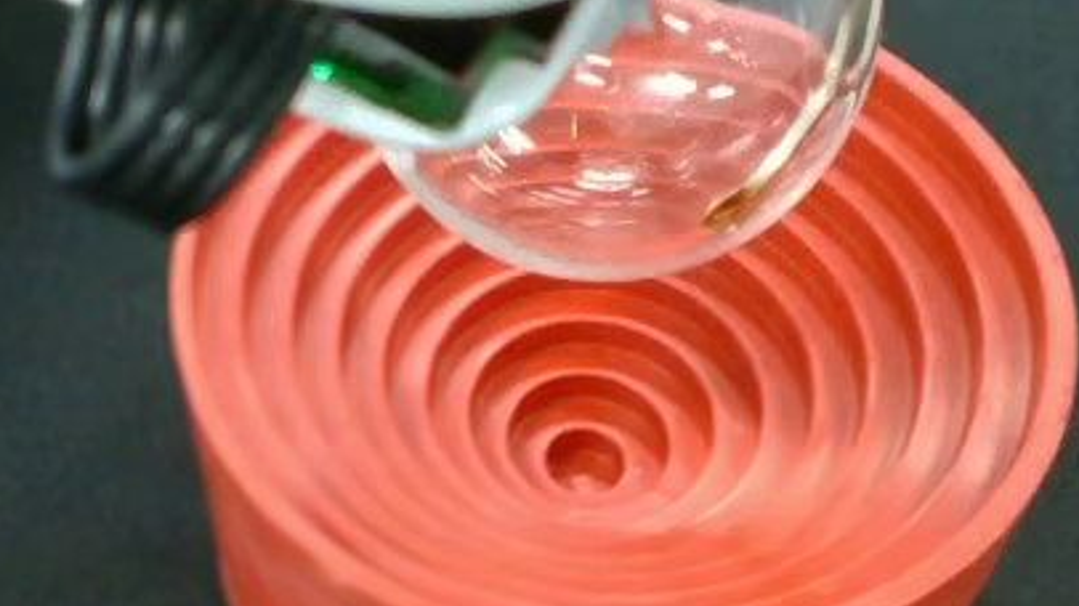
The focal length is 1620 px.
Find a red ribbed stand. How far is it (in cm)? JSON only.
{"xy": [609, 570], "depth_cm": 16.6}
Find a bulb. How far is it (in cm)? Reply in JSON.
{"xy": [686, 134], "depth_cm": 14.6}
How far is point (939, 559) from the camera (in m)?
0.15
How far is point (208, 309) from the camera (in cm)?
17.2
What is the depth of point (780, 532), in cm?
17.0
